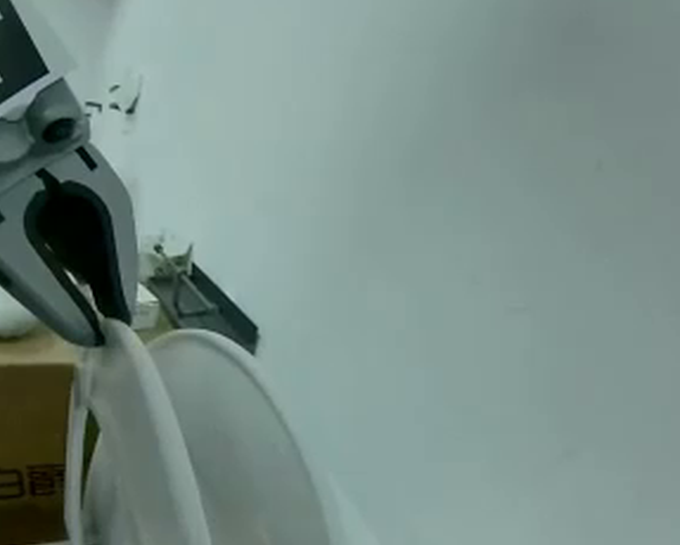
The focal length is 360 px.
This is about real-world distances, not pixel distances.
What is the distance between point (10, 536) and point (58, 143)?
0.625 meters

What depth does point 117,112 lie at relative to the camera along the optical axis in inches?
51.74

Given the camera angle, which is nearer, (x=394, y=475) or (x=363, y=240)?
(x=394, y=475)

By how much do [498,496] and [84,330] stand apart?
13.52 inches

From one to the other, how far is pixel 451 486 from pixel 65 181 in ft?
1.264

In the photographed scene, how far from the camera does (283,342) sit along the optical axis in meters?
0.496

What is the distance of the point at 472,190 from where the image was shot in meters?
0.365

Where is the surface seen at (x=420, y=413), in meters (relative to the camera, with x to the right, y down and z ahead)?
(0.084, 0.131, 0.344)

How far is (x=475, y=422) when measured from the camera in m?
0.309

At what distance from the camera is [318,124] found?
531mm

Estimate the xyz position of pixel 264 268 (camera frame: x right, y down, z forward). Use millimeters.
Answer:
(-113, -8, 558)

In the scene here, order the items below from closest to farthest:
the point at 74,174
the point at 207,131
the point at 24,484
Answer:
the point at 74,174 → the point at 24,484 → the point at 207,131

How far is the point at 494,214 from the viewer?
34.7 centimetres

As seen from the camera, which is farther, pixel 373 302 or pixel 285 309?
pixel 285 309

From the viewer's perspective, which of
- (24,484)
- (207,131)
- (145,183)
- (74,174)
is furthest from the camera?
(145,183)

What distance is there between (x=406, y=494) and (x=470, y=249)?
24.1cm

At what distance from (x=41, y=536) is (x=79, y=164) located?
61.7cm

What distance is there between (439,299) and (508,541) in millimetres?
224

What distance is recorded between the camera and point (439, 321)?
35.8 centimetres

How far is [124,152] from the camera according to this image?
1312 millimetres

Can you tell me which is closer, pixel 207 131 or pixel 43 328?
pixel 43 328

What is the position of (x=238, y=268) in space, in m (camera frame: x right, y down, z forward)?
(-0.168, -0.011, 0.606)

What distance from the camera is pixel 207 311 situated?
0.563 m
